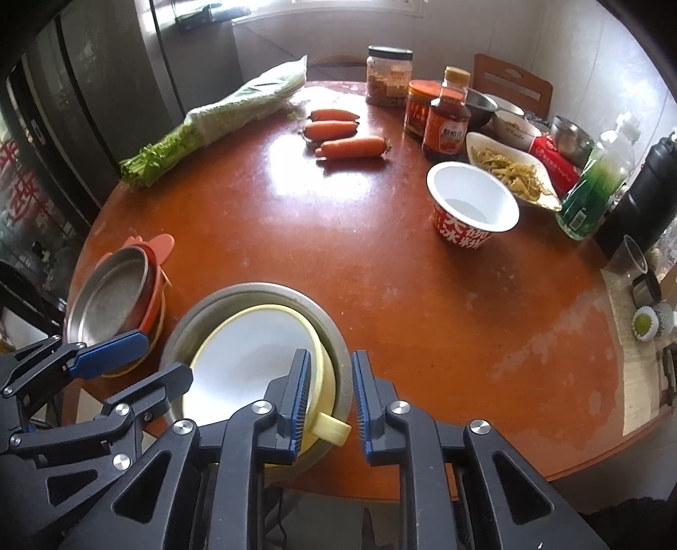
(1) ok so the spot at pixel (322, 459) and the spot at pixel (462, 349), which one is further away from the camera in this shot
Solution: spot at pixel (462, 349)
(2) Determine the distance from the spot at pixel (462, 349) to the spot at pixel (402, 269). Report lengths in cm. A rough figure will do.
Solution: 10
(3) Guess how far the spot at pixel (553, 288) is from the lens. Report lengths in cm. A rough figure will do.
Solution: 24
(4) Report the depth value at the spot at pixel (402, 269). Report lengths in cm. A rough figure will do.
Solution: 25
(5) how far away is the spot at pixel (438, 237) from the camera in this shot
Report lengths in cm. A rough figure will do.
Solution: 27
(6) Using depth, how far is the spot at pixel (333, 328) from the spot at pixel (438, 237)? Report lengths in cm. A rough figure will do.
Solution: 17
(7) What's the camera depth reading for the spot at pixel (141, 379)? Report lengths in cm. A rough figure will do.
Solution: 20
(8) Work out how far the spot at pixel (333, 328) is from the camera's viewpoint. Report lengths in cm. A rough figure will do.
Solution: 18
